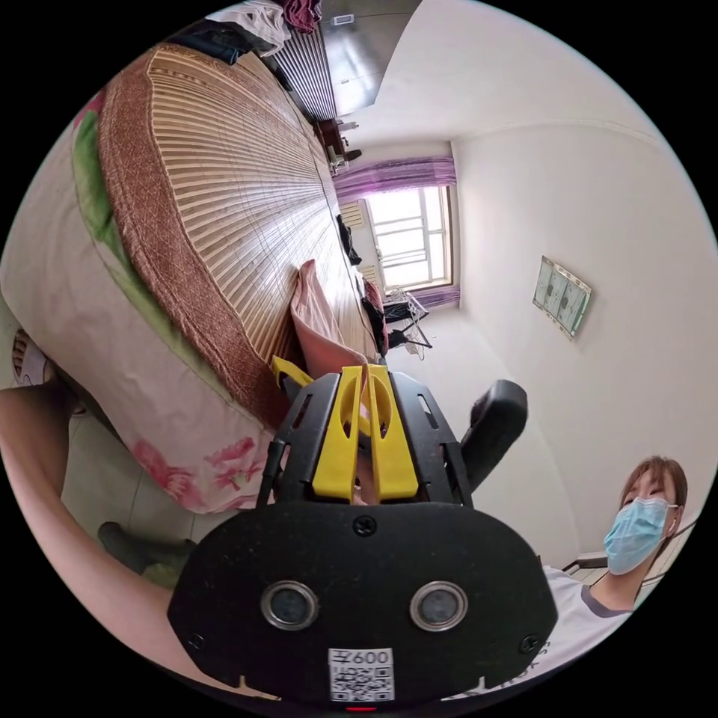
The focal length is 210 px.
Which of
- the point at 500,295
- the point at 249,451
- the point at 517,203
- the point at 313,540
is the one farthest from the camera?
the point at 500,295

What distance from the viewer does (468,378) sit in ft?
13.63

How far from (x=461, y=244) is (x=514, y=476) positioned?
16.990 ft

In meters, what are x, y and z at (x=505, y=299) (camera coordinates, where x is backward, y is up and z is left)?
(-3.564, 1.323, -2.822)

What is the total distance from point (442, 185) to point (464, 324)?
3.48m

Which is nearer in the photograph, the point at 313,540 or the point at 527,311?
the point at 313,540

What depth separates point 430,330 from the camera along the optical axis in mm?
5346

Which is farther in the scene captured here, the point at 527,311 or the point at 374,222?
the point at 374,222

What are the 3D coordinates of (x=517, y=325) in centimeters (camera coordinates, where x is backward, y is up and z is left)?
(-339.5, 76.7, -295.6)

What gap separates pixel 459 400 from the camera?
3896 millimetres

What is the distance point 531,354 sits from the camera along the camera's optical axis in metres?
3.16

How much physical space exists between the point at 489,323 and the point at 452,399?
2.09m

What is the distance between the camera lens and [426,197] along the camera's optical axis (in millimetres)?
3854

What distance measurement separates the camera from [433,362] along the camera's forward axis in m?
4.65

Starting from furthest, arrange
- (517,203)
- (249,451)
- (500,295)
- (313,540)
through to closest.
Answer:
(500,295), (517,203), (249,451), (313,540)

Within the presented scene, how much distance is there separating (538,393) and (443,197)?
4.68 m

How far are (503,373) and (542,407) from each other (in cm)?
116.5

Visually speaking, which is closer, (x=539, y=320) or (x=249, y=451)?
(x=249, y=451)

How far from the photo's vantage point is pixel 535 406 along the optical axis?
3215mm

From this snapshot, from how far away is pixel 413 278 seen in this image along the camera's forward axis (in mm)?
5348

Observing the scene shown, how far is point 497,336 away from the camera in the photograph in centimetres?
419.1

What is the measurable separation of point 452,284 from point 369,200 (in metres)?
3.07

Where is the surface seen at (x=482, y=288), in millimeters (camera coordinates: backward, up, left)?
(-4297, 1802, -2743)
